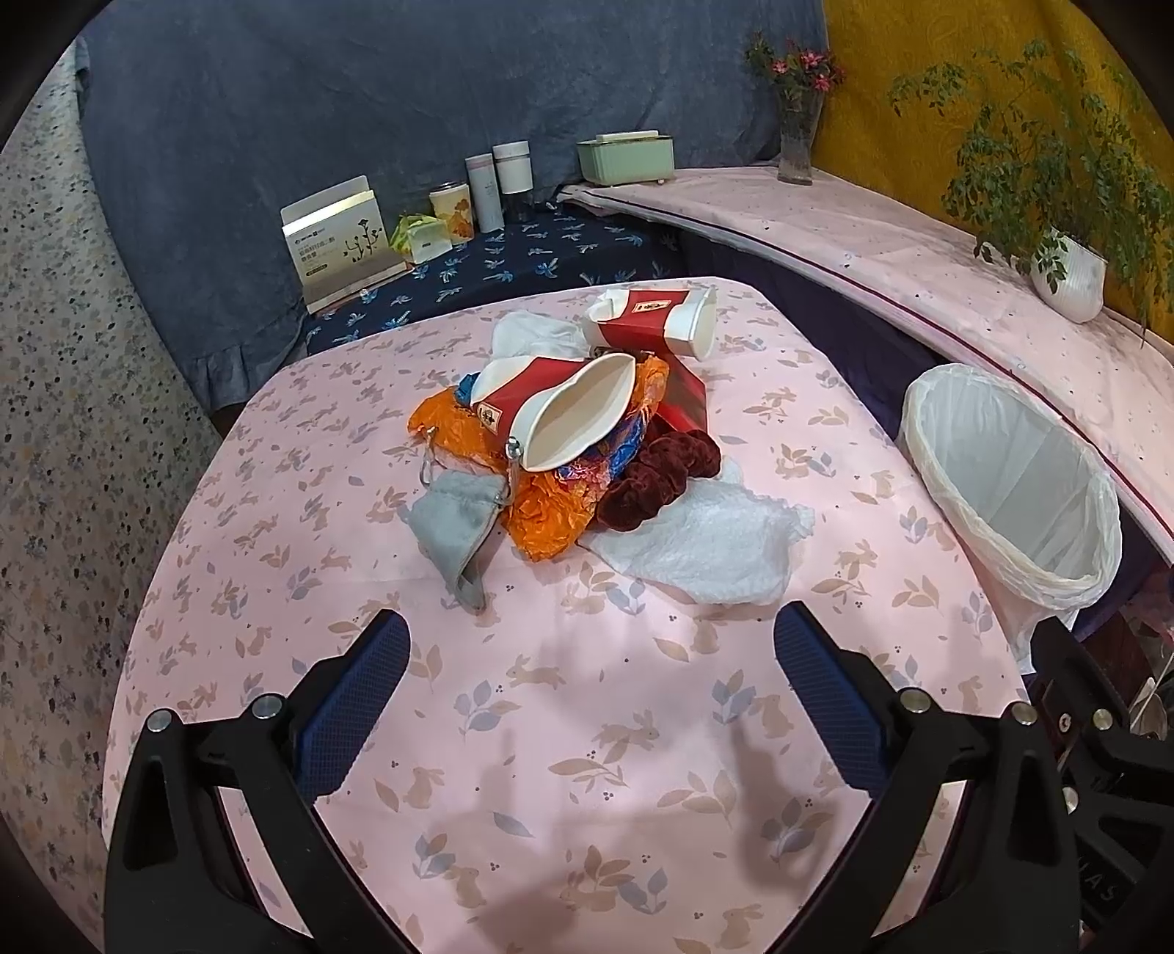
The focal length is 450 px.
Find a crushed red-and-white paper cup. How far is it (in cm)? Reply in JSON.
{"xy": [563, 411], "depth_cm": 23.5}
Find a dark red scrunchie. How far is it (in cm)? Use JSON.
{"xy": [658, 472], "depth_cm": 23.4}
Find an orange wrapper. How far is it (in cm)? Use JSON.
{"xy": [547, 514], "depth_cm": 24.5}
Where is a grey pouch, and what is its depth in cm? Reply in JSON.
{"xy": [450, 524], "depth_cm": 26.4}
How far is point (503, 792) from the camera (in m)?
0.170
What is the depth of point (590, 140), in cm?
87.4
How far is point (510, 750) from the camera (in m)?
0.185
